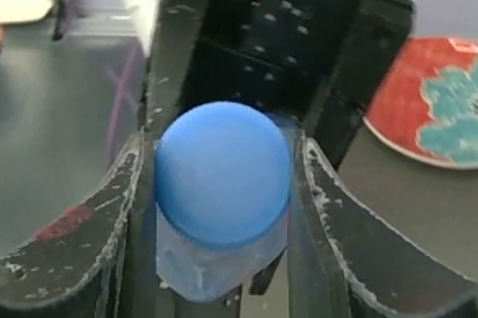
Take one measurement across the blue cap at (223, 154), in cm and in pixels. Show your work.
Real size ≈ 3.1 cm
Endpoints: (223, 103), (223, 248)
Size in the image = 248 - 103 = 145 px
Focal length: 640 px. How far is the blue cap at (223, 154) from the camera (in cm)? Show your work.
Distance from the camera = focal length × real size / size in the image = 640 × 3.1 / 145 = 13.7 cm
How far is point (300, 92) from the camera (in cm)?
28.0
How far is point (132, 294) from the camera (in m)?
0.075
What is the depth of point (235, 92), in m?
0.287
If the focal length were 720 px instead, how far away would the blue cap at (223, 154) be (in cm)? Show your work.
Distance from the camera = focal length × real size / size in the image = 720 × 3.1 / 145 = 15.4 cm
